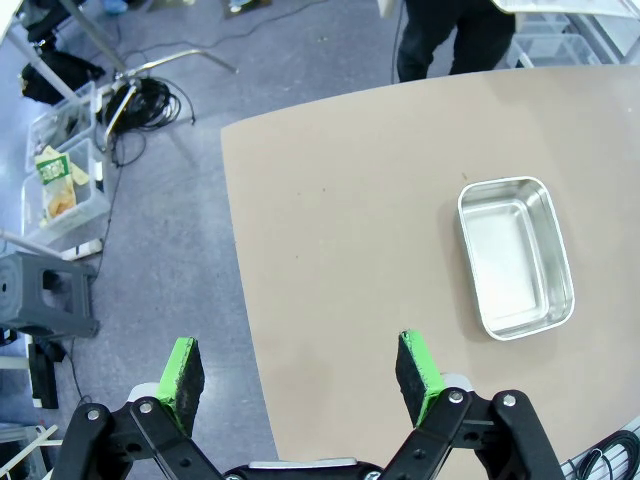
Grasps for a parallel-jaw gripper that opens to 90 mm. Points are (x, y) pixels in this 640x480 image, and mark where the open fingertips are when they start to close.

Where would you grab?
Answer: [[528, 241], [561, 226]]

